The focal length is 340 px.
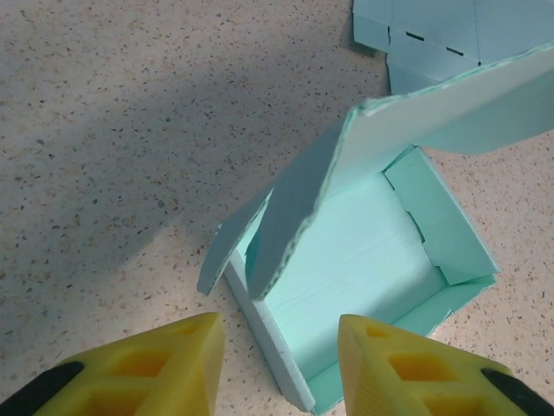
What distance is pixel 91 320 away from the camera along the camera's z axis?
18.7cm

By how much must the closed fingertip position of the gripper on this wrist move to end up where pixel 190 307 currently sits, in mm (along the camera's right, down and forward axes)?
(-53, 26, 109)

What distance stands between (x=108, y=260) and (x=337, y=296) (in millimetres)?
145

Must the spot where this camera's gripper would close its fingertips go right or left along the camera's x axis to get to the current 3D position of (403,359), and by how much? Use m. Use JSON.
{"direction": "right", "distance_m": 0.025}

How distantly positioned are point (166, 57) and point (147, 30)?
0.028 m

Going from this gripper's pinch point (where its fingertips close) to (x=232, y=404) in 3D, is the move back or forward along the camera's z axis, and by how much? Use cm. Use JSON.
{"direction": "forward", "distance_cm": 9.7}

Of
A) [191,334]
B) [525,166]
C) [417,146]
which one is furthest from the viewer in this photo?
[525,166]

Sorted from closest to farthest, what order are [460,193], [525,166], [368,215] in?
[368,215]
[460,193]
[525,166]

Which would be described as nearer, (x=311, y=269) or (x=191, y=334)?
(x=191, y=334)

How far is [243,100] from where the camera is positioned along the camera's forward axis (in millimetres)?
258

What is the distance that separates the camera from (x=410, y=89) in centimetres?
30.2

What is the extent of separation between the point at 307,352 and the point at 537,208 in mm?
249

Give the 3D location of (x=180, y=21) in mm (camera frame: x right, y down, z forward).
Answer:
(-77, -149, 267)

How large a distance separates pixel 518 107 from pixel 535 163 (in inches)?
7.67

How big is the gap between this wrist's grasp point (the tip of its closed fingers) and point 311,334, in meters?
0.130

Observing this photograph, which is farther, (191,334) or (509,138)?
(509,138)

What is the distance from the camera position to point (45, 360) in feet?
0.576

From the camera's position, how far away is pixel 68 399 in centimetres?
5.4

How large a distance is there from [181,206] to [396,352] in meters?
0.177

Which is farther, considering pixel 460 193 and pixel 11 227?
pixel 460 193

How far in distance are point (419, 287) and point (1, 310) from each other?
0.258 metres

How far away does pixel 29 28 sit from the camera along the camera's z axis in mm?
233

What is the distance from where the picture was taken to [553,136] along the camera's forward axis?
1.095ft

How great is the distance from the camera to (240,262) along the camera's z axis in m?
0.193

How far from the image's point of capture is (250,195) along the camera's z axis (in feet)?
0.769

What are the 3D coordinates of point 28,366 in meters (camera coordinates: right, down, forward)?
(-0.129, 0.082, 0.173)

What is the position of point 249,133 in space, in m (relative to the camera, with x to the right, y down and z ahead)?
(-0.020, -0.054, 0.250)
